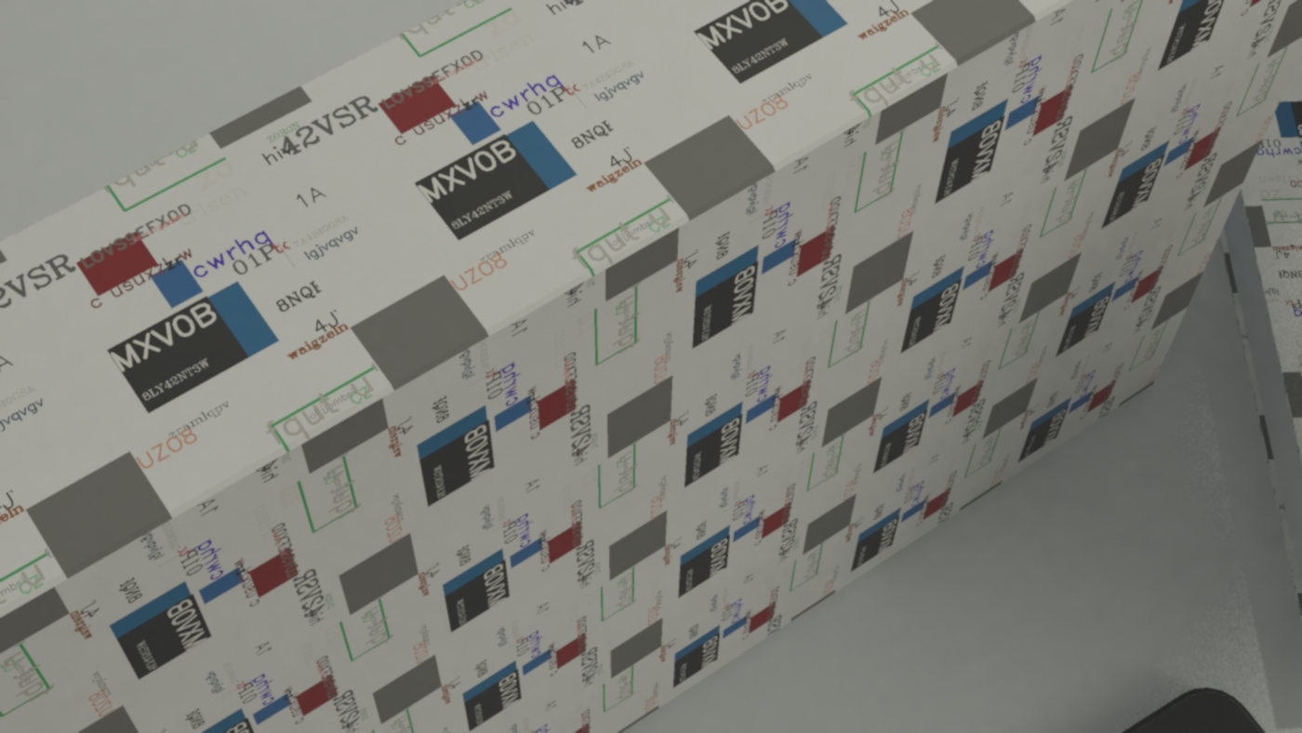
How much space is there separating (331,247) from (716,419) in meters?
0.098

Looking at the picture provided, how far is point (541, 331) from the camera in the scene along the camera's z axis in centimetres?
32.3

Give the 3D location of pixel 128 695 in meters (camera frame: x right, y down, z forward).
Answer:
(-0.083, 0.052, 0.332)

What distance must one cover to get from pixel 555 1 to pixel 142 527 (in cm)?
11.2

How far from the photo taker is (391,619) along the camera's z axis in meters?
0.371

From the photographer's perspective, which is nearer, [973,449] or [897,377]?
[897,377]

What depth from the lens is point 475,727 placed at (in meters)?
0.439

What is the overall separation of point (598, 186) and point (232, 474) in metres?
0.073

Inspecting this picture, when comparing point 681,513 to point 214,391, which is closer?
point 214,391

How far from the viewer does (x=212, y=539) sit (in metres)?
0.310

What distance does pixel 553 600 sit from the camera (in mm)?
411

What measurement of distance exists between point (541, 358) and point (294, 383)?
0.041 meters

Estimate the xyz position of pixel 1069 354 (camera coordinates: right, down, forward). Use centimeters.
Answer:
(9.8, -0.3, 49.0)

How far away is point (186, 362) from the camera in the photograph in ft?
1.018

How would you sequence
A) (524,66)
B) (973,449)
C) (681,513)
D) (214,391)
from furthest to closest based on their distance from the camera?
(973,449), (681,513), (524,66), (214,391)

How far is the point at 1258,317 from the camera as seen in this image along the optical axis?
0.549 m

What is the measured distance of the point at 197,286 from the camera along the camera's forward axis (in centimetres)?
31.7

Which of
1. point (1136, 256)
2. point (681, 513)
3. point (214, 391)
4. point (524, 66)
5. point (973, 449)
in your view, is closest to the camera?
point (214, 391)

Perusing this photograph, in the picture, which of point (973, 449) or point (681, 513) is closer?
point (681, 513)

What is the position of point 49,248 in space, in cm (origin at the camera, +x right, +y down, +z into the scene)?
(-9.2, -1.8, 32.0)

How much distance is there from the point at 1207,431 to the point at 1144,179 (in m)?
0.134

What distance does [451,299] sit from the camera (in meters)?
0.316

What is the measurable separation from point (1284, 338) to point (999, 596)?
9.9 centimetres
